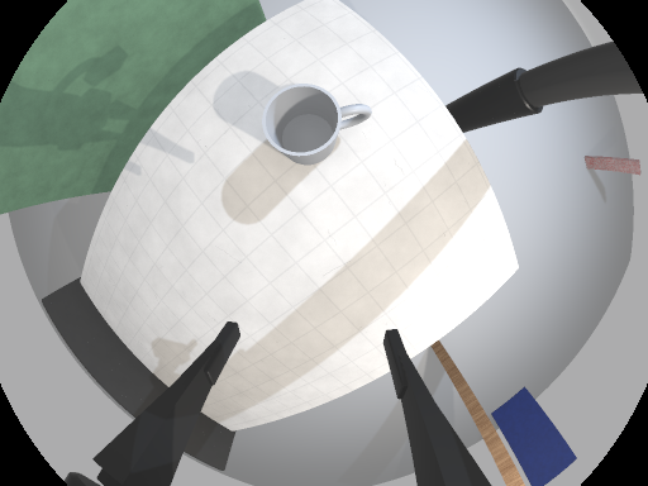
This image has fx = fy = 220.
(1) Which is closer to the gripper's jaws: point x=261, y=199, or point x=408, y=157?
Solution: I'd say point x=261, y=199.
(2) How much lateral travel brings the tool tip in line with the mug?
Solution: I'd say 1.9 centimeters to the left.
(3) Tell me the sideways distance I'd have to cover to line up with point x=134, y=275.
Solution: Should be 34.6 centimeters to the left.
